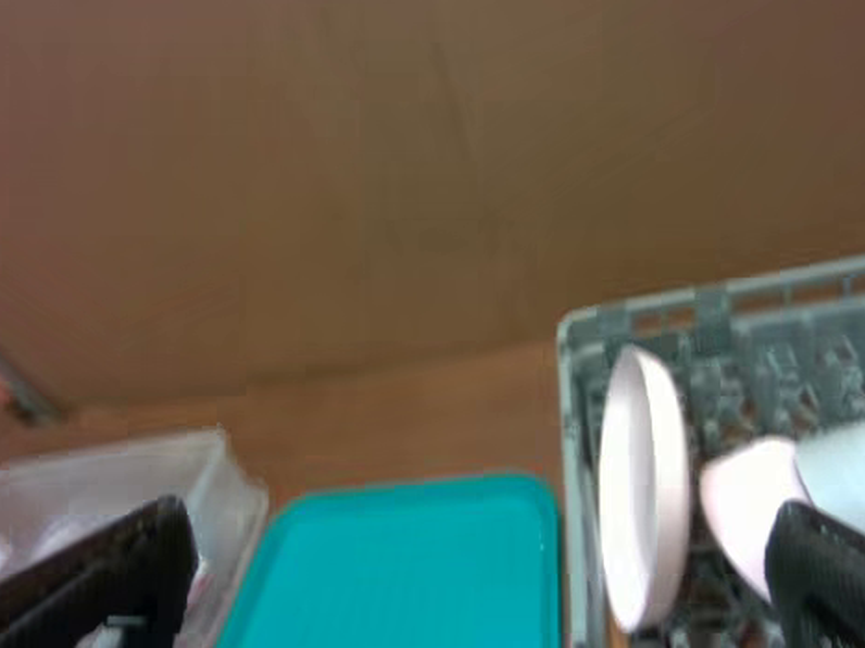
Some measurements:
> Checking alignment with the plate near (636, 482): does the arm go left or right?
right
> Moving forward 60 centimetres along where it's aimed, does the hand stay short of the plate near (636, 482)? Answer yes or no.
no
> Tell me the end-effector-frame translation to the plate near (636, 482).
right: 11.4 centimetres, down: 22.5 centimetres and forward: 27.8 centimetres
